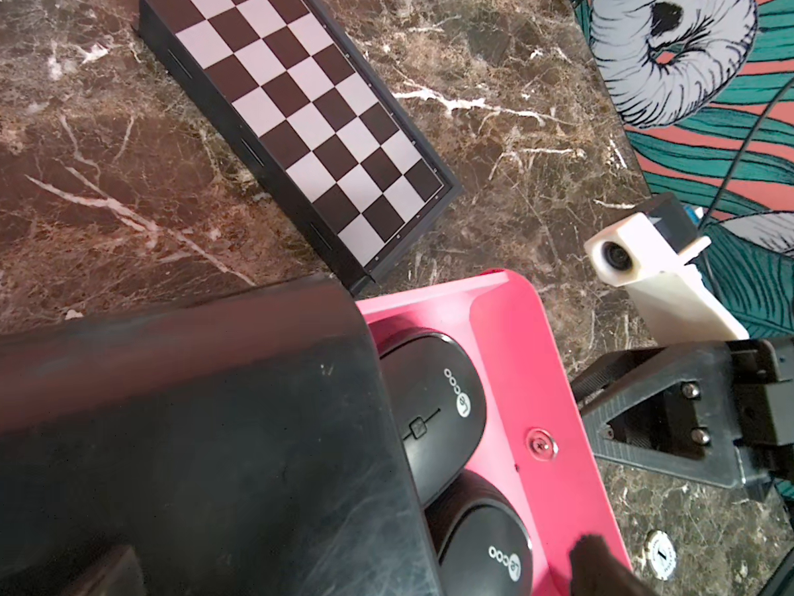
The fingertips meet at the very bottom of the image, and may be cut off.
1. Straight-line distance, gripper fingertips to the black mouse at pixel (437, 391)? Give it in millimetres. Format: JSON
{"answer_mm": 101}
